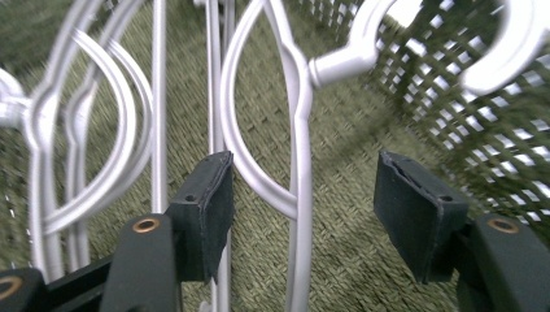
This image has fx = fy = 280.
the spot at (371, 203) / the basket floor at (363, 130) distance: 5.6 centimetres
the spot at (348, 156) ↔ the spot at (243, 235) distance: 9.7 centimetres
how much farther the spot at (132, 26) is than the basket floor at (363, 130): 5.3 centimetres
the spot at (274, 82) depth: 23.7 centimetres
depth of the spot at (321, 209): 20.2 centimetres
dist the spot at (107, 247) to the spot at (321, 209): 16.2 centimetres
the spot at (371, 203) depth value: 20.0 centimetres
